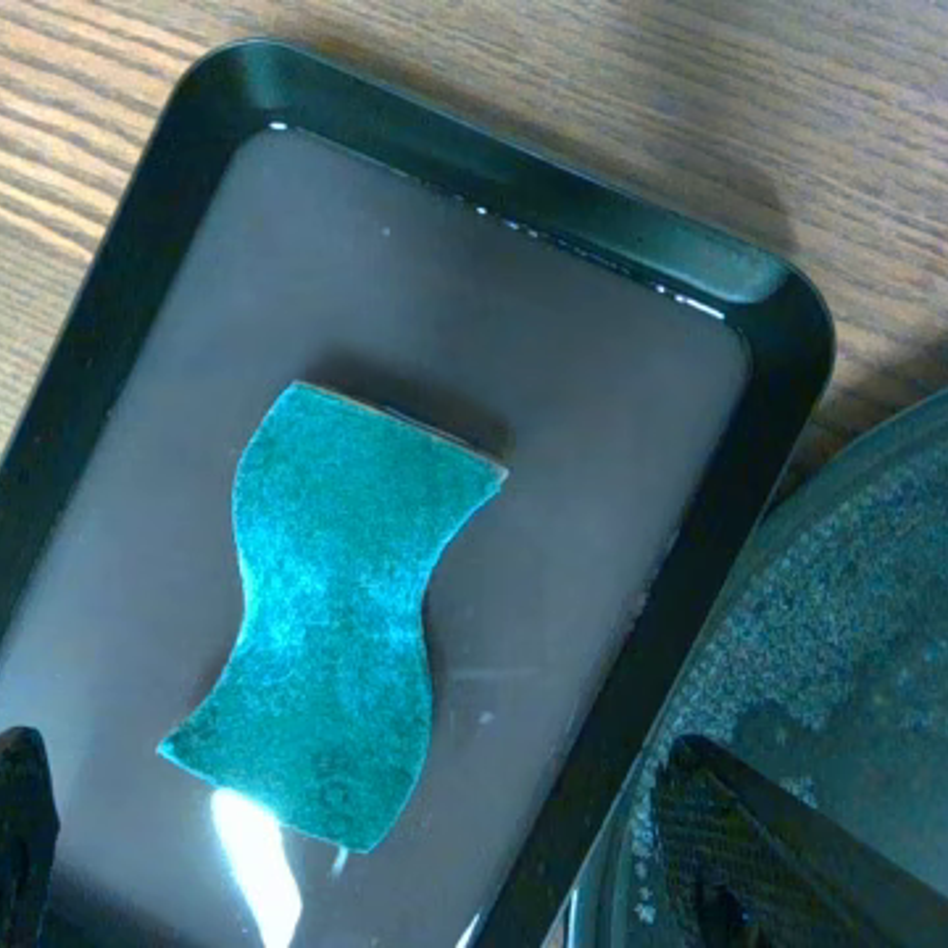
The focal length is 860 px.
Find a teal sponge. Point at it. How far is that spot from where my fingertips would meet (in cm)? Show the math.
Where the fingertips would meet: pixel (346, 778), depth ≈ 9.5 cm
Teal sponge: pixel (335, 620), depth ≈ 23.6 cm
Ahead = object depth − fingertip depth = 23.6 − 9.5 = 14.1 cm
Right of the fingertips ≈ -0.4 cm
Down from the fingertips ≈ 0.6 cm
Distance = √(ahead² + right² + down²) = √(14.1² + (-0.4)² + 0.6²) = 14.1 cm
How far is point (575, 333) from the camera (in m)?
0.26
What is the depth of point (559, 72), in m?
0.26
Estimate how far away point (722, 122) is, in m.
0.26
